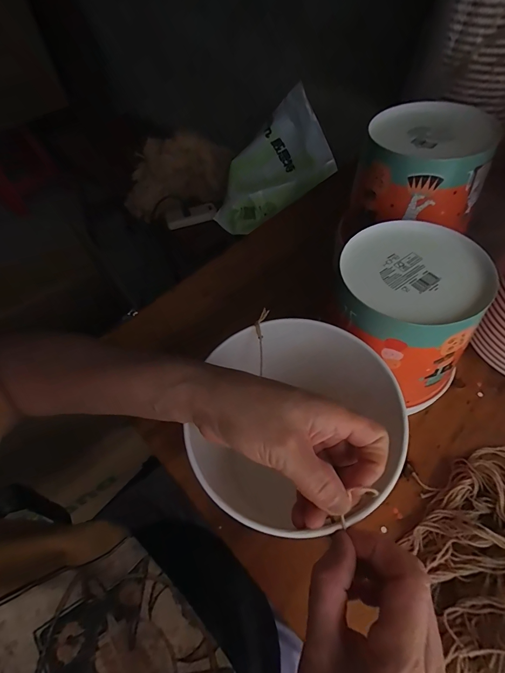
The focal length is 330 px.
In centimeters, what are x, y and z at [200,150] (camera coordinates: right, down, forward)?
(-14.1, -50.7, 88.7)

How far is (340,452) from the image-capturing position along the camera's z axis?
22.0cm

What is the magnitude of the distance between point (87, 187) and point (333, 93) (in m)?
1.26

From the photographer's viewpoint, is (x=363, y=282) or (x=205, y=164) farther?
(x=205, y=164)

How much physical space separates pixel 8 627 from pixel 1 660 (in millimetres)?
14

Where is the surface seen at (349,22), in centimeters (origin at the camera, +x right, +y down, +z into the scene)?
(16.7, -54.1, 56.0)

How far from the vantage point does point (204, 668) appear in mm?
256

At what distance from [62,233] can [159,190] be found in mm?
665

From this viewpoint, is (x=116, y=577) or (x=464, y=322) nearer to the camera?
(x=464, y=322)

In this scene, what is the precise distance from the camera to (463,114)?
33.9 centimetres

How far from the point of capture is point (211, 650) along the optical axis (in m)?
0.27

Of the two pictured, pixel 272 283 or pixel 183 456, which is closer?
pixel 183 456

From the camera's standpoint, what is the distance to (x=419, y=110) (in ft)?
1.15

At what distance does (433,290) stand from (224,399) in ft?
0.69

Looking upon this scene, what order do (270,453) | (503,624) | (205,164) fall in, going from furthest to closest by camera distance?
(205,164) → (503,624) → (270,453)

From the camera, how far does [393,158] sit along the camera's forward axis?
32.3 centimetres

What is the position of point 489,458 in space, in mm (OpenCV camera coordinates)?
(240, 124, 330)

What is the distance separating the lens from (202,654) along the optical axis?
26.2 centimetres

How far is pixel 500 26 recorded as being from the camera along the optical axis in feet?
1.04

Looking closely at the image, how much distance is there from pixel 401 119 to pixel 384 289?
0.21 meters

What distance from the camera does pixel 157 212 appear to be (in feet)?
3.02

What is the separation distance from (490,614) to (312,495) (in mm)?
206

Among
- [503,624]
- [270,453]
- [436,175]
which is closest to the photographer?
[270,453]
